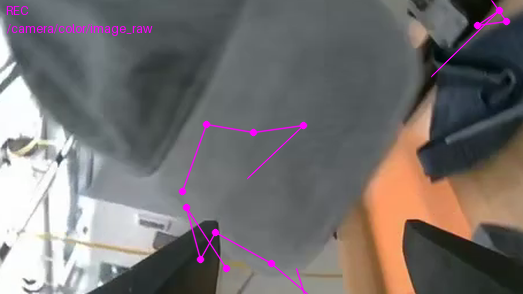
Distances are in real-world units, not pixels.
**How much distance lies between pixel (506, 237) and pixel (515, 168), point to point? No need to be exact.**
103 mm

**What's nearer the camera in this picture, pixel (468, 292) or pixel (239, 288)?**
pixel (468, 292)

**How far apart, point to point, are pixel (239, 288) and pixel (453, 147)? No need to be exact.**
4238 mm

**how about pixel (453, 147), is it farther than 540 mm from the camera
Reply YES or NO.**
NO

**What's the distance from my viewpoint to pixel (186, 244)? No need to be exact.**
88 mm

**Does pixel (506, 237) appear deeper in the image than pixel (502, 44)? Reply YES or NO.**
NO

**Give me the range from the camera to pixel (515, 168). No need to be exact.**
386 mm

